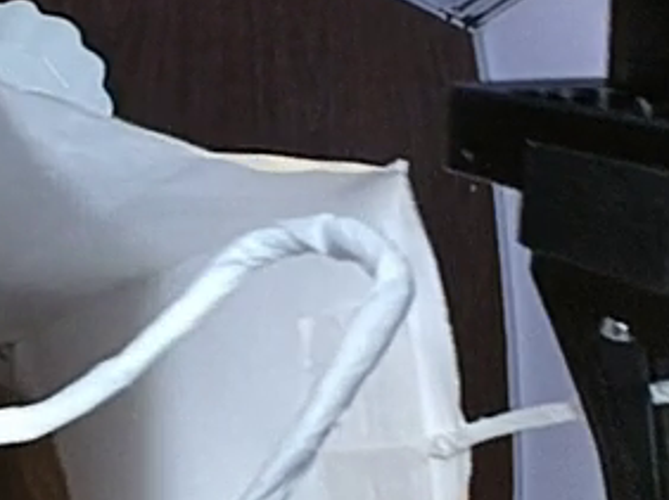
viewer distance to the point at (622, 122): 10cm.
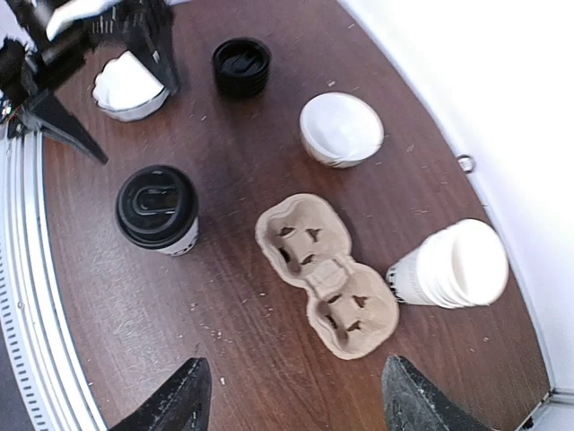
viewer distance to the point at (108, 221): 38cm.
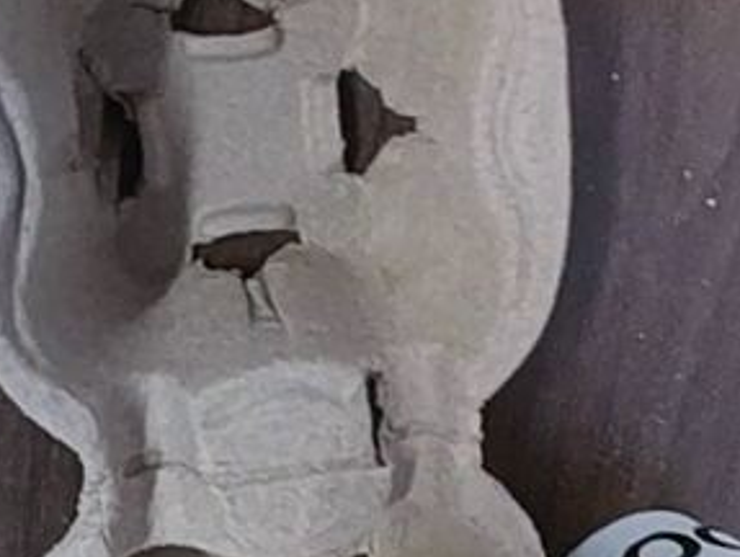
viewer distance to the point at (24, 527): 18cm.
